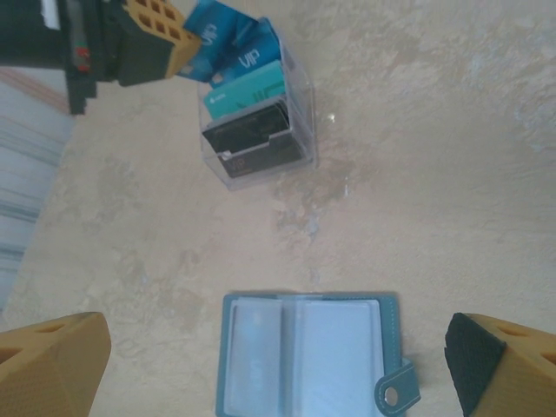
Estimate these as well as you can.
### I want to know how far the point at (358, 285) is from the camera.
0.269 metres.

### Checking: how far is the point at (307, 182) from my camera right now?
0.322 metres.

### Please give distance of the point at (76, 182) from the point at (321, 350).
0.498 metres.

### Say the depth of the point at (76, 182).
0.563 metres.

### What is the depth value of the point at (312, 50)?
0.367 metres.

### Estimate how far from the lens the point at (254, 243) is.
0.334 metres.

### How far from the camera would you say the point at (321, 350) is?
0.262 metres.

